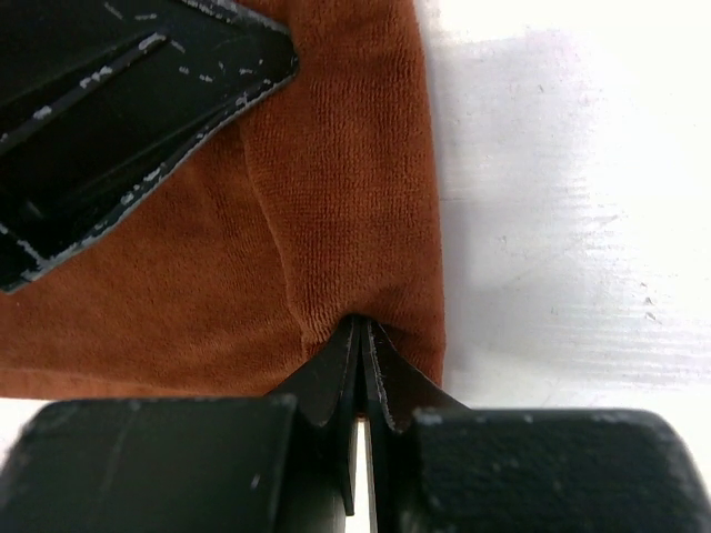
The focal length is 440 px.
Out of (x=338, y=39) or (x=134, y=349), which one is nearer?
(x=338, y=39)

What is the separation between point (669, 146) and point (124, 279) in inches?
7.25

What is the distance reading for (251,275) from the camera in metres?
0.15

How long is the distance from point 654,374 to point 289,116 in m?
0.14

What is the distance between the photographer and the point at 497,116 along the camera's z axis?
120 millimetres

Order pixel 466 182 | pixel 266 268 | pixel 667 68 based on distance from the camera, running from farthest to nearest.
pixel 266 268, pixel 466 182, pixel 667 68

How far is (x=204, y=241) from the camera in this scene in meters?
0.15

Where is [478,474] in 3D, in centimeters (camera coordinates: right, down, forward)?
(0.8, 1.5, 3.2)

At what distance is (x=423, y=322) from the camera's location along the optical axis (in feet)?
0.44

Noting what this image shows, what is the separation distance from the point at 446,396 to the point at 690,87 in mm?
95

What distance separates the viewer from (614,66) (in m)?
0.11

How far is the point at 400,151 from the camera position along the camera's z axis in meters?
0.12

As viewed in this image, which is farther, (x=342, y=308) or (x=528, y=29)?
(x=342, y=308)

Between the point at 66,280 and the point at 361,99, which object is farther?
the point at 66,280

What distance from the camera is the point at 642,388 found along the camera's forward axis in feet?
0.46

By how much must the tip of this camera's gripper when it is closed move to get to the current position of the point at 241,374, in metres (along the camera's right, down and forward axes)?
(-0.048, 0.023, 0.027)

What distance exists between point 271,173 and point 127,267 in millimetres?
79

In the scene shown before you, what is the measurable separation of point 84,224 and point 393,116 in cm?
7.8

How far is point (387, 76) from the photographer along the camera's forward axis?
0.371ft

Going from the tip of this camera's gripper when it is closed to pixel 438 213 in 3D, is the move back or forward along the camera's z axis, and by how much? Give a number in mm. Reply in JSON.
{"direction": "back", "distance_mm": 24}

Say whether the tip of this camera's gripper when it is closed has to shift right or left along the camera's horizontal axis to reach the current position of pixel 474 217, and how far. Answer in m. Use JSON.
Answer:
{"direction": "right", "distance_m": 0.035}

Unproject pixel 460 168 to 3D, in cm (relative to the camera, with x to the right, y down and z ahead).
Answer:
(2.8, -3.1, 12.9)

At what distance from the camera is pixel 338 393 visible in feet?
0.27

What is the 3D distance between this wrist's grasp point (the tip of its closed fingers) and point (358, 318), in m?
0.01

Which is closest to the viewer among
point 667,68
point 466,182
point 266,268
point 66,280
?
point 667,68

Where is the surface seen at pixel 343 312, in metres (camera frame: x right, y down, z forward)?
(-0.006, 0.012, 0.134)

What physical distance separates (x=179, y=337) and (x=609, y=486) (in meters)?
0.17
